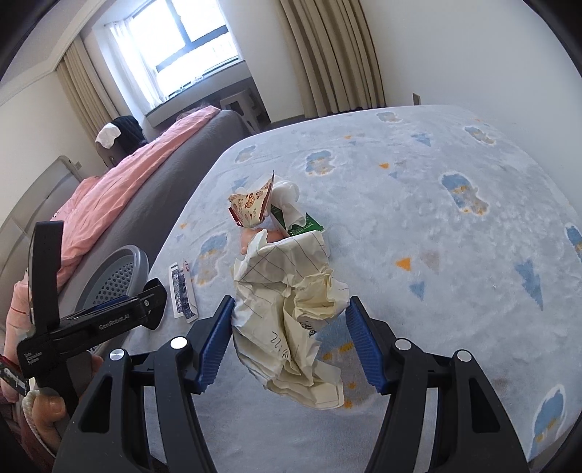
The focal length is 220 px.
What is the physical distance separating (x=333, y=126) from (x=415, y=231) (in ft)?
1.144

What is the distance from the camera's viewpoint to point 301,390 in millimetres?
94

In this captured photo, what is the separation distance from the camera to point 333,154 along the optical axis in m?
0.357

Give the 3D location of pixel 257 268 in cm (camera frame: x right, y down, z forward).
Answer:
(-1.6, 1.2, 10.3)

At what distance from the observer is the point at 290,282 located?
105mm

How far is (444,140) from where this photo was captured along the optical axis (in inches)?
11.71

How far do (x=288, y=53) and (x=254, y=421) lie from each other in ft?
6.858

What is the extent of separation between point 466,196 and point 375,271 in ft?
0.538

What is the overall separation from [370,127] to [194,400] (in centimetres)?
51.7

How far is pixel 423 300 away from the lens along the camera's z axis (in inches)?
6.25

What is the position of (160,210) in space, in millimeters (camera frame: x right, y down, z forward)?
(-388, -99, 576)

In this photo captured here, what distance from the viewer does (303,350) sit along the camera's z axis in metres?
0.092

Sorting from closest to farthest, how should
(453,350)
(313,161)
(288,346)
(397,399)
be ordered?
(397,399) < (288,346) < (453,350) < (313,161)

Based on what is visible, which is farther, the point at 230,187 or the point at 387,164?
the point at 230,187

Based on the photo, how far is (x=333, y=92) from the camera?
1507 millimetres

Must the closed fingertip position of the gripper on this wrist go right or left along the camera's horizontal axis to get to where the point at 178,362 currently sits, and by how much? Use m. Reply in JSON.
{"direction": "left", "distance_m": 0.039}

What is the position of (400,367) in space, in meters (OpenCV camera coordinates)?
(0.037, 0.043, 0.062)

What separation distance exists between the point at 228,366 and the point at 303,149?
14.94 inches

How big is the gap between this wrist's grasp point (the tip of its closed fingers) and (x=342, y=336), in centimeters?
6.5

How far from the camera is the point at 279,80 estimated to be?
5.109ft

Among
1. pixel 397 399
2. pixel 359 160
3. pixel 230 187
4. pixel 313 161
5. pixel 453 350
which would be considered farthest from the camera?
pixel 230 187

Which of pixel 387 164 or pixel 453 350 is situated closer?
pixel 453 350

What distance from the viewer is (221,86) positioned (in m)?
1.737

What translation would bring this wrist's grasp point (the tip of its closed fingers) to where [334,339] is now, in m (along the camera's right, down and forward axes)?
(0.033, 0.040, 0.036)

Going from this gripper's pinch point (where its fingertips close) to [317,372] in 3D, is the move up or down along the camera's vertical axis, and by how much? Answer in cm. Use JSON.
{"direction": "down", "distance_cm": 3.2}

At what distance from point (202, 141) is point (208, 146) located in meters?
0.037

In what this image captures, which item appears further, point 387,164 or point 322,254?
point 387,164
